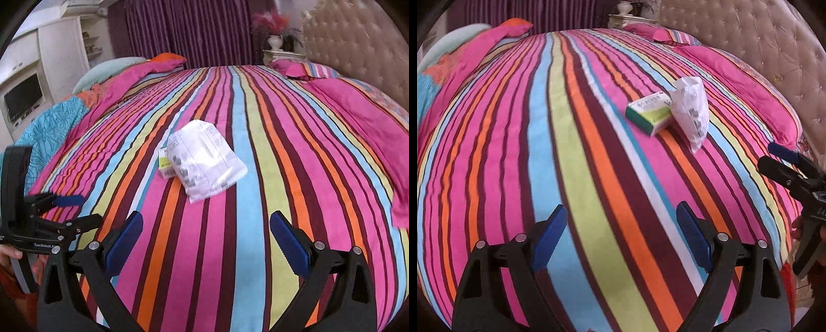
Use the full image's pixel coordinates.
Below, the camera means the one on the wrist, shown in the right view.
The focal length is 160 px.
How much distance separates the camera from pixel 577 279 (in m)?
0.10

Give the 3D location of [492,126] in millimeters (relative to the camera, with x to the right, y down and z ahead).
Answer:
(-206, -63, 181)

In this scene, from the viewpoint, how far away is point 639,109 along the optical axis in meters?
0.20

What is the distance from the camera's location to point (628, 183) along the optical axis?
165mm

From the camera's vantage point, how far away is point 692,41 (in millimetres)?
681

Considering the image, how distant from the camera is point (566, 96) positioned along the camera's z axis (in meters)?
0.24

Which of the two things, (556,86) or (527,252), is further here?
(556,86)

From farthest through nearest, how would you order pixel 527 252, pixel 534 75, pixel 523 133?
pixel 534 75 > pixel 523 133 > pixel 527 252

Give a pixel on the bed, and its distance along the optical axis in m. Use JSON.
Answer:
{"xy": [580, 153], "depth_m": 0.178}

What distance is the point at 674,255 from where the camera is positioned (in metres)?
0.13

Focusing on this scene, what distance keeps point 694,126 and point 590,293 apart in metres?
0.21

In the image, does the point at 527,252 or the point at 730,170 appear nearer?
the point at 527,252

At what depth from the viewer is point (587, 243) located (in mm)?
125

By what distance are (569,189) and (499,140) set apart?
0.440 ft

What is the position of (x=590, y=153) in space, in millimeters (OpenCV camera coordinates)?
(-36, -15, 179)

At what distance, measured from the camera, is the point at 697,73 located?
0.44m

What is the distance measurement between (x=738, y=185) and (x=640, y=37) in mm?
995

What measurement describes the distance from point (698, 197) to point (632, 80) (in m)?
0.26
